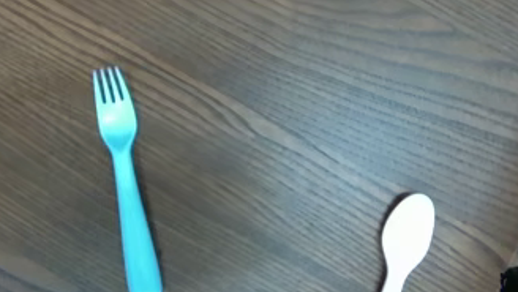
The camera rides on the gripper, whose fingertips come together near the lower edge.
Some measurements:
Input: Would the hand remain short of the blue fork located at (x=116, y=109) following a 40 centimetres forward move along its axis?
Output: No.
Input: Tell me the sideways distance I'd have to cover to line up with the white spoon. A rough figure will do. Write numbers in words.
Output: Right eleven centimetres.
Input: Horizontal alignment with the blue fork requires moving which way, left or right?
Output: Left.
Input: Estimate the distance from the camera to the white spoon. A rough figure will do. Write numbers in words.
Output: Thirty-five centimetres.
